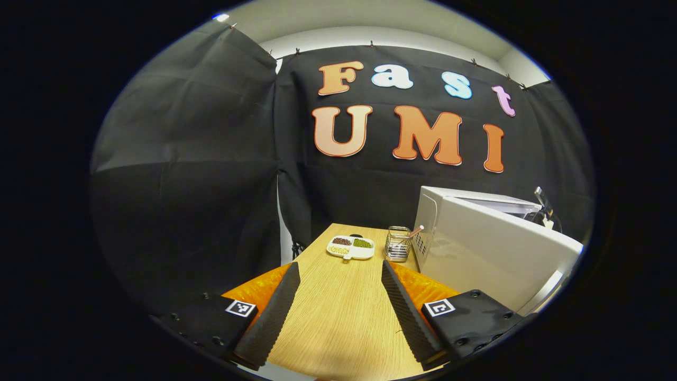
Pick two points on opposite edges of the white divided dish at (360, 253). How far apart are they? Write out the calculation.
Actual size ≈ 15.7 cm
Edge pixels: (327, 245), (374, 250)
Size in pixels = √((374 - 327)² + (250 - 245)²) = 47 px
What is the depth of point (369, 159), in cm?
78.8
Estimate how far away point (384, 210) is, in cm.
81.7
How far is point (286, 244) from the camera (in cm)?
107.8
